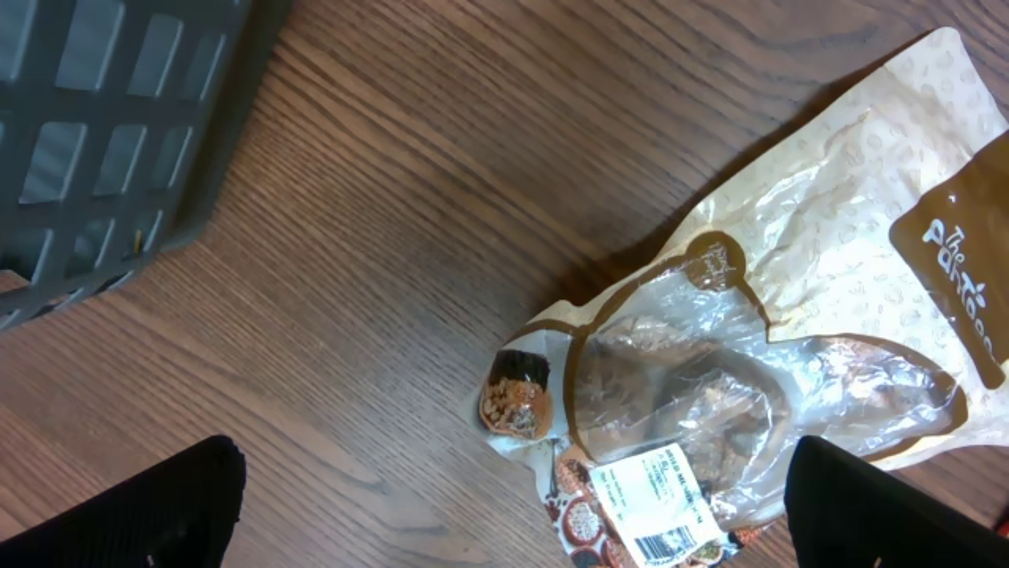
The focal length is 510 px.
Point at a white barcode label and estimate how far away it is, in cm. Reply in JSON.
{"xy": [656, 510], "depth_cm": 21.0}
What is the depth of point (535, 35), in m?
0.208
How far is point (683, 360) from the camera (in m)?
0.200
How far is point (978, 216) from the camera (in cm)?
17.7
